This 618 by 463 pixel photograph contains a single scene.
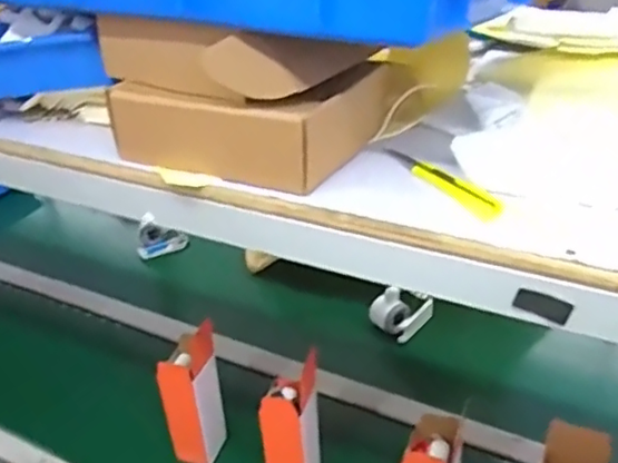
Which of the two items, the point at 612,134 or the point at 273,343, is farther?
the point at 273,343

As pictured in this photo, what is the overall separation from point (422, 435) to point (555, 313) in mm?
397

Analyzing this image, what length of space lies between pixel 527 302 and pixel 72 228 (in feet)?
5.275

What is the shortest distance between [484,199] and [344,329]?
817mm

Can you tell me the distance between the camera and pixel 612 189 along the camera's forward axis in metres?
0.530

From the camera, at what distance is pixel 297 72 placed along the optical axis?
628 millimetres

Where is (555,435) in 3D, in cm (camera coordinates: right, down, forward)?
(27.1, 22.5, 75.2)

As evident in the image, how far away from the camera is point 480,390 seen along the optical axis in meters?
1.311

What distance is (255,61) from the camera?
583mm

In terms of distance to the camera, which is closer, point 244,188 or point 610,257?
point 610,257

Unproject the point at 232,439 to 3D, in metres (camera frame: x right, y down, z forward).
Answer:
(-0.120, 0.324, 1.048)

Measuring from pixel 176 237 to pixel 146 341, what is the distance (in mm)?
330

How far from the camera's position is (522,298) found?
49.3 cm

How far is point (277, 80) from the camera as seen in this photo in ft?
2.023

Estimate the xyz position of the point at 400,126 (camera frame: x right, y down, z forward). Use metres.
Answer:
(0.091, -0.105, 0.674)

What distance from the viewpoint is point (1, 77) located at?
717 mm

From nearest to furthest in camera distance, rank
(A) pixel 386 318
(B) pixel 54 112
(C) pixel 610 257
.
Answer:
1. (C) pixel 610 257
2. (B) pixel 54 112
3. (A) pixel 386 318

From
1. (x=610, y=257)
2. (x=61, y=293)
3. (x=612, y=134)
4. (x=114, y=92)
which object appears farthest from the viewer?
(x=61, y=293)

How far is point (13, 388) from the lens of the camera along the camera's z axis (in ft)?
4.578

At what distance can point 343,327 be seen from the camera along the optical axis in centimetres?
132.8

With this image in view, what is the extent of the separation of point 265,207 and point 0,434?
0.688 meters

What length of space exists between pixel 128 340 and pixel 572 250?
1.024 m

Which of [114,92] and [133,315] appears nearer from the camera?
[114,92]
